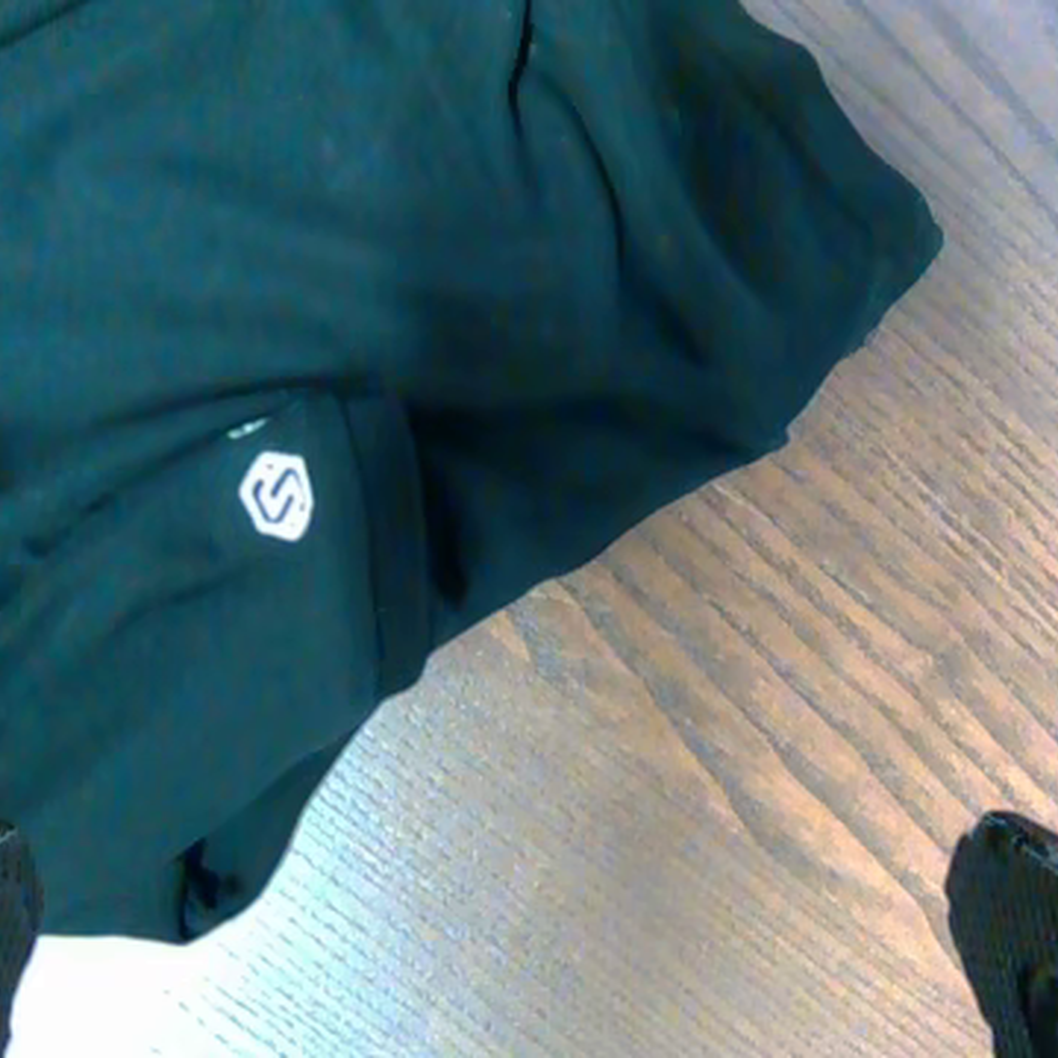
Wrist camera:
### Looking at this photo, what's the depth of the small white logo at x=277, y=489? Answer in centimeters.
20.9 centimeters.

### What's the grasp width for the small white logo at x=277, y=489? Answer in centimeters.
1.6 centimeters.

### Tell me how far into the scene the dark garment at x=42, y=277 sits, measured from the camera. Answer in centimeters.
23.2 centimeters.

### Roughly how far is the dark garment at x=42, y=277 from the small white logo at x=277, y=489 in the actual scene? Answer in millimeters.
86 millimeters.

